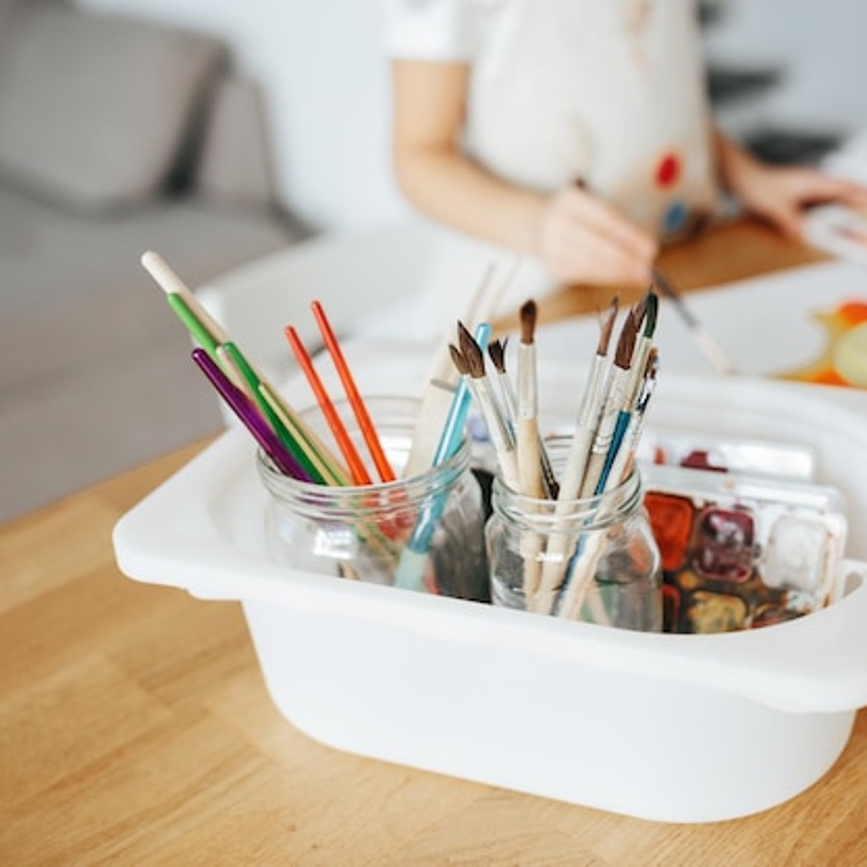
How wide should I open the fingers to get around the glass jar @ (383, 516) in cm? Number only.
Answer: 8.8
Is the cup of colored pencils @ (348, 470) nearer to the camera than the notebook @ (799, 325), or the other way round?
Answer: cup of colored pencils
